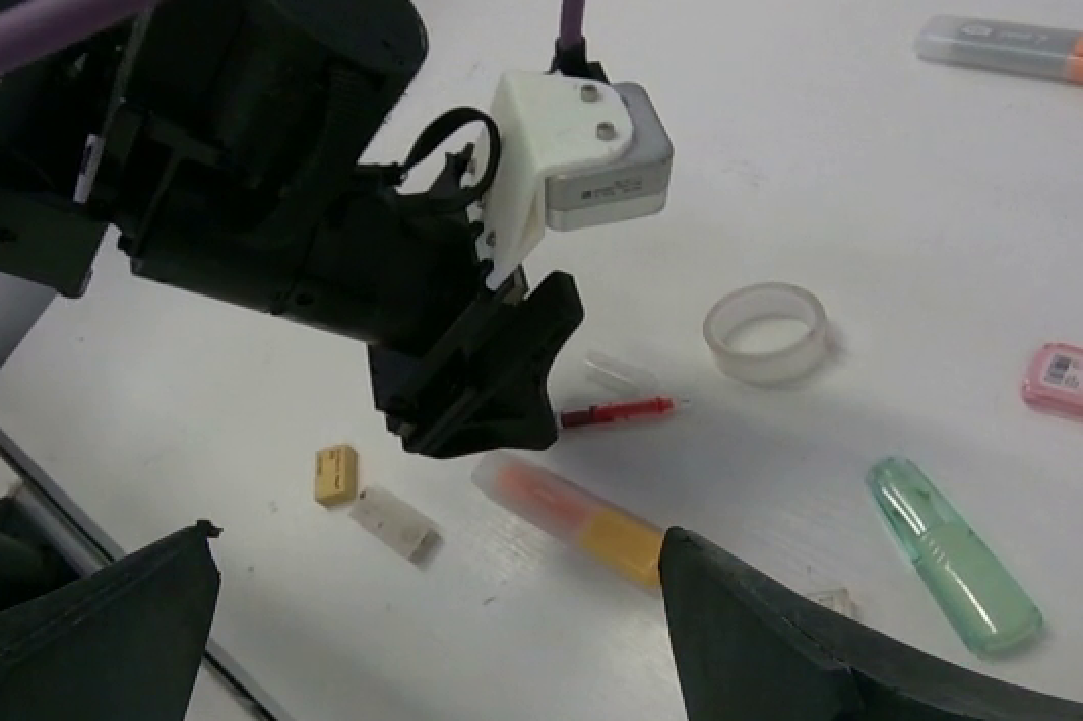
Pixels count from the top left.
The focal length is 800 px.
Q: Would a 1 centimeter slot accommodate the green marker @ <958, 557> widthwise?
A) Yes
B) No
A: B)
